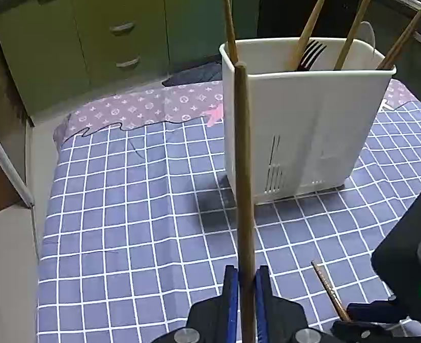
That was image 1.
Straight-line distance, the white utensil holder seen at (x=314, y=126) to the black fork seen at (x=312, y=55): 6.6 cm.
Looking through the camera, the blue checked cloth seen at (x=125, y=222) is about 32.1 cm away.
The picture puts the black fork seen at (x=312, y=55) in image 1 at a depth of 25.8 cm.
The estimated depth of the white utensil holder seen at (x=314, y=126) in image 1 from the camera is 25.6 cm.
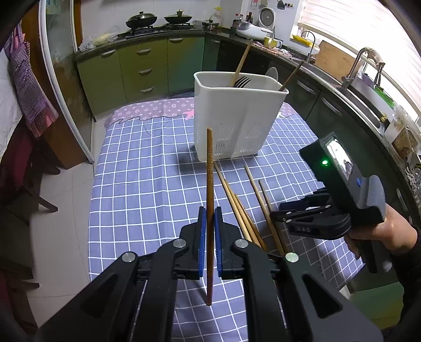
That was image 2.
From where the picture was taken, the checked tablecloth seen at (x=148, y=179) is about 28.2 cm away.
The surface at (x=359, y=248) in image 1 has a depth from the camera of 28.7 cm.
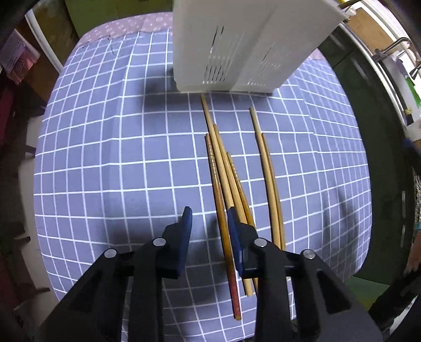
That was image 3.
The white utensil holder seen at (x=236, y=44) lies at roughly 10.5 cm from the camera.
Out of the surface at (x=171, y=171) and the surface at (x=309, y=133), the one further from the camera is the surface at (x=309, y=133).
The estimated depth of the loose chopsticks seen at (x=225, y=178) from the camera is 16.1 cm.
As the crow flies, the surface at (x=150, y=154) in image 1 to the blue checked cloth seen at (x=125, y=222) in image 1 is 10.0 cm.
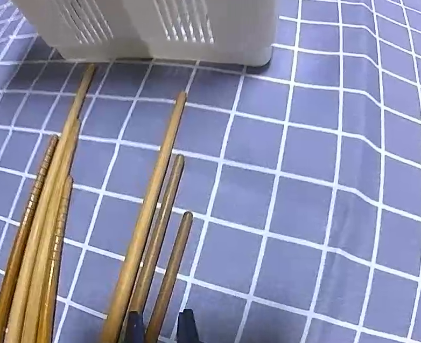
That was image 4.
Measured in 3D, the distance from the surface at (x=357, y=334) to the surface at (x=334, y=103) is 10.9 cm.
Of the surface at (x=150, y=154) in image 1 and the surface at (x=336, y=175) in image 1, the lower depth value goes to the surface at (x=336, y=175) in image 1.
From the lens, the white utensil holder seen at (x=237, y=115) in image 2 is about 23.4 cm away.
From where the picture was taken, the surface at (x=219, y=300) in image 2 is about 17.9 cm away.
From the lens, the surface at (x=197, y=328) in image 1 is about 8.2 cm away.
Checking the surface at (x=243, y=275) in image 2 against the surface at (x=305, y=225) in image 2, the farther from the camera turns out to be the surface at (x=305, y=225) in image 2.
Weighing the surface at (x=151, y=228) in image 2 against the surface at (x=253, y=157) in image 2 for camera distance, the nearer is the surface at (x=151, y=228) in image 2.
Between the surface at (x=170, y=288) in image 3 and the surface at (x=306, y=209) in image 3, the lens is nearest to the surface at (x=170, y=288) in image 3.
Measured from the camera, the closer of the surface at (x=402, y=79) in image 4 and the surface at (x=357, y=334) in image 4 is the surface at (x=357, y=334) in image 4.
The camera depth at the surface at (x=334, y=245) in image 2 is 23.1 cm.
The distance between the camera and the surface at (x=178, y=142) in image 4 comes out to 16.1 cm.
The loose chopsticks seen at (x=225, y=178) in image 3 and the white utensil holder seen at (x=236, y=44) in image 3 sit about 12.9 cm from each other.
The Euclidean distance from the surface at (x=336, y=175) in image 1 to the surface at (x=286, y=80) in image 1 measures 15.2 cm.
